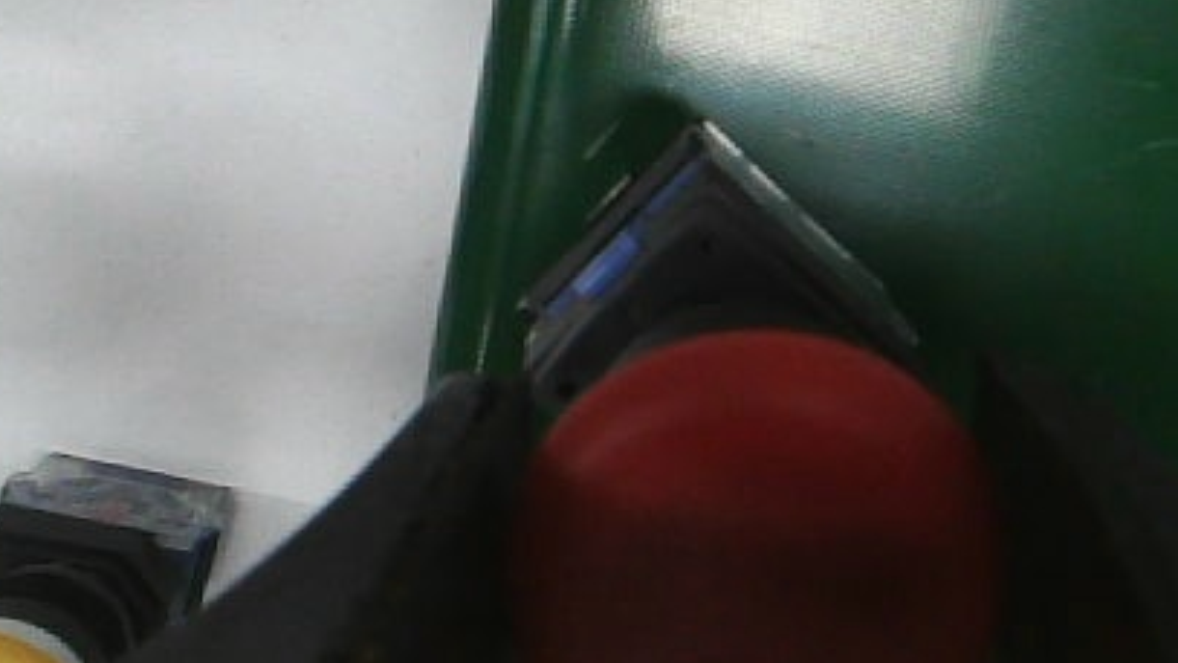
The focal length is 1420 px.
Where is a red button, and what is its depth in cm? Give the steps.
Position in the image: (753, 548)
Edges: (513, 568), (997, 568)
Apparent size = 997 − 513 = 484 px
Real size ≈ 3.8 cm
Depth = focal length × real size / apparent size = 1420 × 3.8 / 484 = 11.1 cm
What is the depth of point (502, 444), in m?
0.116
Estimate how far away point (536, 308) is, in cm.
16.5
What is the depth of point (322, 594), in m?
0.083
